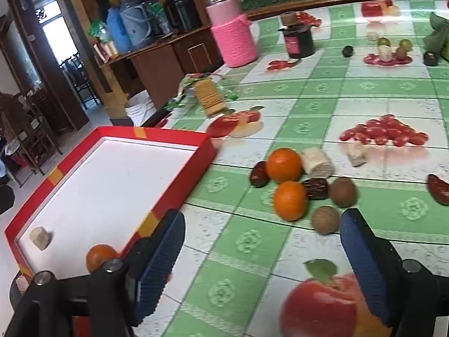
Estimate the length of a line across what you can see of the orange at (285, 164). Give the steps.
True size: about 3.2 cm
Edges: (266, 168), (301, 162)
Size in pixels = sqrt((301 - 266)^2 + (168 - 162)^2) = 36 px
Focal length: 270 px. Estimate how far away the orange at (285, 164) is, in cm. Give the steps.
Distance = focal length * true size / size in pixels = 270 * 3.2 / 36 = 24.0 cm
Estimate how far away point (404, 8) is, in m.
0.456
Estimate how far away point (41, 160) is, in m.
2.533
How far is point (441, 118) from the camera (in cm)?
24.5
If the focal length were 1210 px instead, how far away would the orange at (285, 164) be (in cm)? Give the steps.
Distance = focal length * true size / size in pixels = 1210 * 3.2 / 36 = 107.6 cm
